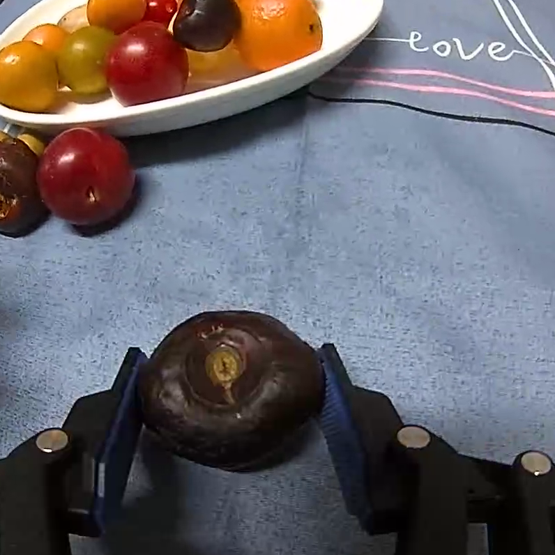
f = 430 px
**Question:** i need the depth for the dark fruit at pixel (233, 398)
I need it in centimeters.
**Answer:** 9.9 cm

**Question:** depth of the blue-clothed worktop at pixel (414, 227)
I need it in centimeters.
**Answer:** 14.5 cm

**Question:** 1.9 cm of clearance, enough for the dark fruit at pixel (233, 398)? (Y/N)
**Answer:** N

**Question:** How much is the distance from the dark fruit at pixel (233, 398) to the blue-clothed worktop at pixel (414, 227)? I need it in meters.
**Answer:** 0.090 m

